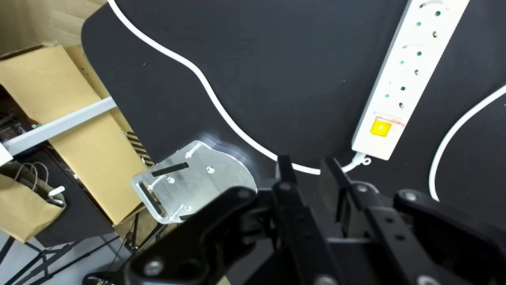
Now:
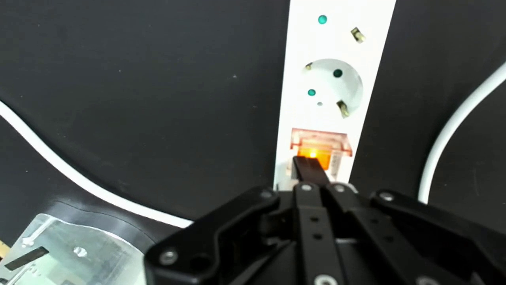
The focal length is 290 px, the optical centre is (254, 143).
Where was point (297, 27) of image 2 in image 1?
[389, 63]
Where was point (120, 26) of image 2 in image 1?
[290, 44]
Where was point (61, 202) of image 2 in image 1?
[206, 136]
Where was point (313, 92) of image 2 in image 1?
[387, 95]
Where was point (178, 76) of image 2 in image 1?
[312, 75]
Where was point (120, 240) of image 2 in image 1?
[242, 165]
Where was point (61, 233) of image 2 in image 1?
[203, 155]
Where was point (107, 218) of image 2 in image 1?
[233, 151]
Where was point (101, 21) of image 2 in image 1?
[280, 40]
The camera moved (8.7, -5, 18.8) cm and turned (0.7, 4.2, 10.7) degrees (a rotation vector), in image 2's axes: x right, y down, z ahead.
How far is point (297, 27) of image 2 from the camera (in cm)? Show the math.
Match in image 1: (389, 63)
Lens distortion: small
Without the rotation = (389, 63) rotated by (-0.7, -4.2, -10.7) degrees = (348, 48)
Parallax in x = 348 - 297 = 51 px
Pixels from centre = 348 - 254 = 94 px
Depth = (focal length * move right - pixels from centre * move ahead) / parallax = (290 * 8.7 - 94 * 18.8) / 51 = (2523 - 1767.2) / 51 = 755.8 / 51 = 14.8 cm
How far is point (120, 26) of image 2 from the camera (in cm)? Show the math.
Match in image 1: (290, 44)
Lens distortion: small
Without the rotation = (290, 44) rotated by (-0.7, -4.2, -10.7) degrees = (250, 45)
Parallax in x = 250 - 120 = 130 px
Pixels from centre = 250 - 254 = -4 px
Depth = (focal length * move right - pixels from centre * move ahead) / parallax = (290 * 8.7 - (-4) * 18.8) / 130 = (2523 - (-75.2)) / 130 = 2598.2 / 130 = 20.0 cm
